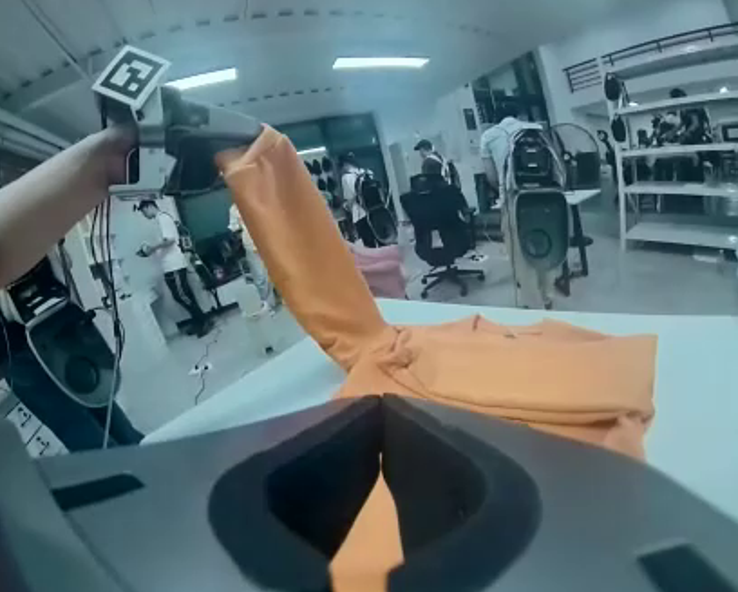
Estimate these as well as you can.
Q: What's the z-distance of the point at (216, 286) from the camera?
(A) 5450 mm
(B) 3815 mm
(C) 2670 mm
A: (B)
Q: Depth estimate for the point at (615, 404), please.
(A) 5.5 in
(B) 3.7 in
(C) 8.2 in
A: (C)
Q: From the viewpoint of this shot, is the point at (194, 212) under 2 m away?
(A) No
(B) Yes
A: (A)
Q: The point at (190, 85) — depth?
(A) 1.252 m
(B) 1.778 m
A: (B)
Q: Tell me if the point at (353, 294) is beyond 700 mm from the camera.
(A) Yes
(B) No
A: (B)
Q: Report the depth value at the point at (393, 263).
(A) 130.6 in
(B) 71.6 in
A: (B)
